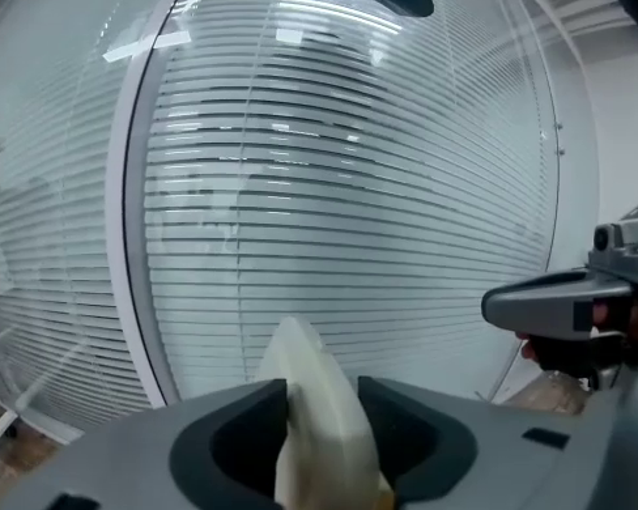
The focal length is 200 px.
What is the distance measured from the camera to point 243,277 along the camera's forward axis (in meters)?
0.27

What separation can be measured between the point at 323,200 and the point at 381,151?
113 millimetres

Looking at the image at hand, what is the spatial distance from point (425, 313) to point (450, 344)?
15.2 cm

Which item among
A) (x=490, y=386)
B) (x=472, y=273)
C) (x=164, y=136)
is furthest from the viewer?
(x=490, y=386)

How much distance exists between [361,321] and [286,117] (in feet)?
1.07

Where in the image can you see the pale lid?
(313, 436)

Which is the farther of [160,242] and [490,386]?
[490,386]

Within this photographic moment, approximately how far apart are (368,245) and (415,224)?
0.297ft

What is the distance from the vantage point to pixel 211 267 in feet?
0.84

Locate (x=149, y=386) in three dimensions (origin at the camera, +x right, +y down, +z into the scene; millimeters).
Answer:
(-281, 203, 219)

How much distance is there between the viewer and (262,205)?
256 millimetres

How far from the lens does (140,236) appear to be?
222 millimetres

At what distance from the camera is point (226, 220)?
0.25m

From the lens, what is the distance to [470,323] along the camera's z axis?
396 mm

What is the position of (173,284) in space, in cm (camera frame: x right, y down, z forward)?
(-21.2, 3.7, 24.8)

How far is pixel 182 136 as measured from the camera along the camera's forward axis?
21.4 centimetres

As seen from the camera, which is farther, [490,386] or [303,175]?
[490,386]

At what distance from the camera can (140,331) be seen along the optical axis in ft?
0.70
